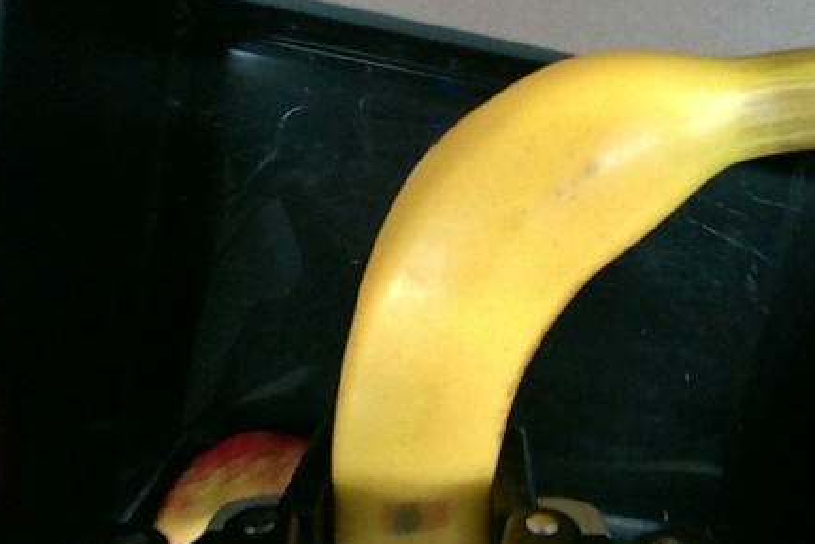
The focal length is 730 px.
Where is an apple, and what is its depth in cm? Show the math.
Pixel: (255, 463)
Opposite edges: (157, 518), (303, 440)
Size in the image = sqrt((303 - 157)^2 + (518 - 440)^2) = 166 px
Actual size: about 5.6 cm
Distance = focal length * actual size / size in the image = 730 * 5.6 / 166 = 24.6 cm
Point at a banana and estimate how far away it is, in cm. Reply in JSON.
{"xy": [561, 170], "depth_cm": 11.8}
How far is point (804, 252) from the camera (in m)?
0.29
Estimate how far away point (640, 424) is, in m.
0.31
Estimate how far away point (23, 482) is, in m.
0.24
